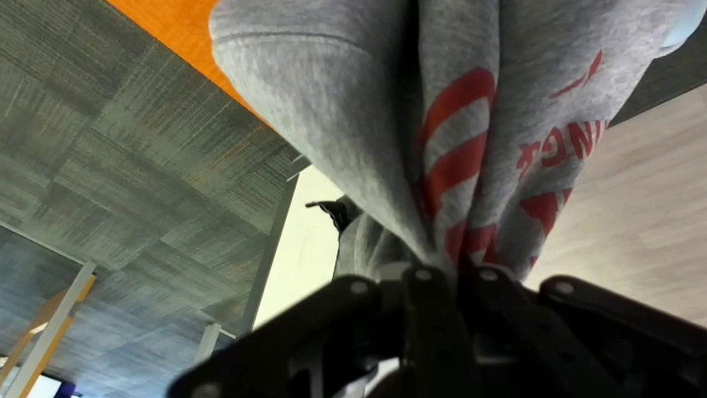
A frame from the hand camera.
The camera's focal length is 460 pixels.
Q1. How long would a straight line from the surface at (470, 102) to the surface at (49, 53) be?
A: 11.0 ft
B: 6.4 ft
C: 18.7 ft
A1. B

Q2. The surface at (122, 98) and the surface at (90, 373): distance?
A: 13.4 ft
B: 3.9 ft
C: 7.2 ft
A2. A

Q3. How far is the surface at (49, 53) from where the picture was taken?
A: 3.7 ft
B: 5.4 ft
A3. B

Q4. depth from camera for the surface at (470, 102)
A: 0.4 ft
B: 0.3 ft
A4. A

